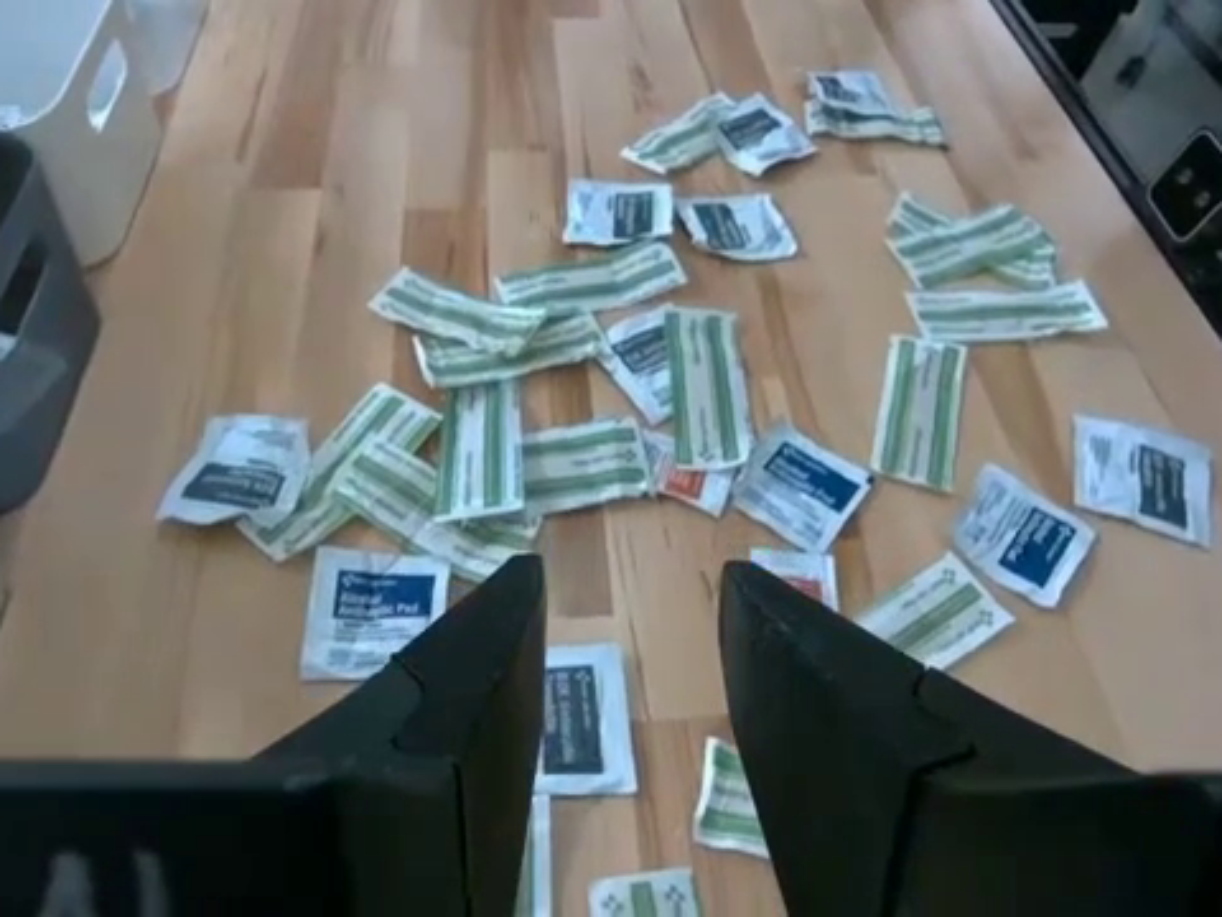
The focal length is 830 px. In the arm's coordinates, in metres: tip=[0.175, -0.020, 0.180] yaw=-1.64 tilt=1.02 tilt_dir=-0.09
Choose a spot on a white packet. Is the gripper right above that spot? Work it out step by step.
White packet: pixel (1022, 538)
Where the gripper would land: (587, 898)
Error right in the picture ≈ 0.176 m
Error up in the picture ≈ 0.131 m
Picture right, in the arm's axes = (cos(yaw), sin(yaw)) = (cos(-1.64), sin(-1.64)) = (-0.069, -0.998)
Picture up, in the arm's axes = (-sin(yaw), cos(yaw)) = (0.998, -0.069)
Move = error right * picture right + error up * picture up = 0.176 * (-0.069, -0.998) + 0.131 * (0.998, -0.069) = (0.119, -0.185) m
New position = tip + move = (0.175, -0.020) + (0.119, -0.185) = (0.294, -0.205) m
Distance to move = sqrt(0.119^2 + (-0.185)^2) = 0.220 m
Lined up (within 0.02 m)? 0.220 >= 0.02, so no
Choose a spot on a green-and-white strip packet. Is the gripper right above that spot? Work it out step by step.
Green-and-white strip packet: pixel (492, 327)
Where the gripper would land: (587, 898)
Error right in the picture ≈ -0.043 m
Error up in the picture ≈ 0.231 m
Picture right, in the arm's axes = (cos(yaw), sin(yaw)) = (cos(-1.64), sin(-1.64)) = (-0.069, -0.998)
Picture up, in the arm's axes = (-sin(yaw), cos(yaw)) = (0.998, -0.069)
Move = error right * picture right + error up * picture up = -0.043 * (-0.069, -0.998) + 0.231 * (0.998, -0.069) = (0.234, 0.027) m
New position = tip + move = (0.175, -0.020) + (0.234, 0.027) = (0.409, 0.007) m
Distance to move = sqrt(0.234^2 + 0.027^2) = 0.236 m
Lined up (within 0.02 m)? 0.236 >= 0.02, so no
